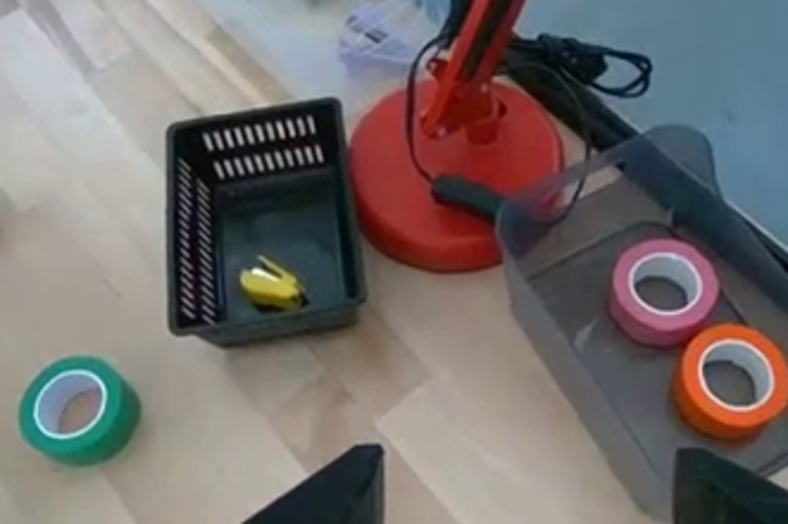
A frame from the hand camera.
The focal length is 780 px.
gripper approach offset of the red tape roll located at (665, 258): 14.3 inches
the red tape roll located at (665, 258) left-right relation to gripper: right
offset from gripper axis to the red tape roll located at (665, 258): right: 4.4 inches and down: 2.3 inches
